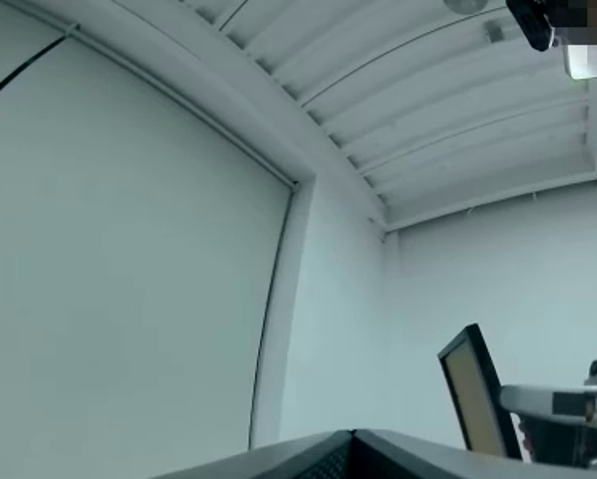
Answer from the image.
The scene depth at pixel (310,185) is 1.72 meters.
Pixel (402,172) has a depth from the camera of 1.92 meters.
Judging by eye, pixel (422,291) is 1.76 meters from the camera.
distance from pixel (310,185) to pixel (222,357) is roughly 1.22 meters
As the crow flies, pixel (323,100) to pixel (453,418) is 2.34 meters.
Pixel (239,119) lies at roughly 1.48 meters from the camera.
